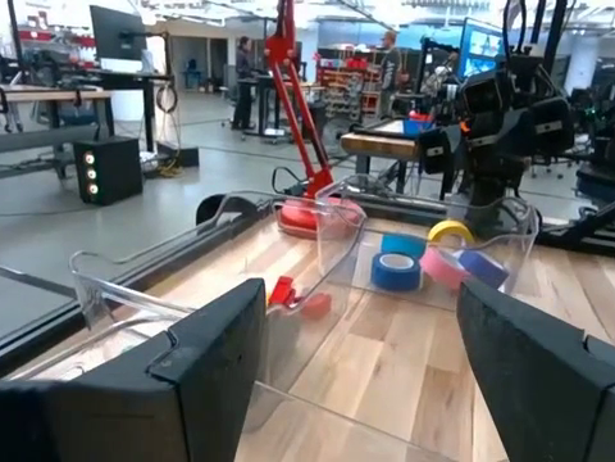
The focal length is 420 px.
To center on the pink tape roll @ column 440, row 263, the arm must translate right.
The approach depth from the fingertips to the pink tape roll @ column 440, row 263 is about 365 mm.
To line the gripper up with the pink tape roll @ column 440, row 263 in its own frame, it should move 121 mm to the right and 149 mm down.
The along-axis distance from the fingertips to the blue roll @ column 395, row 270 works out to 352 mm.
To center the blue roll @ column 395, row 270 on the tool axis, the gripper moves 65 mm to the right and 151 mm down.
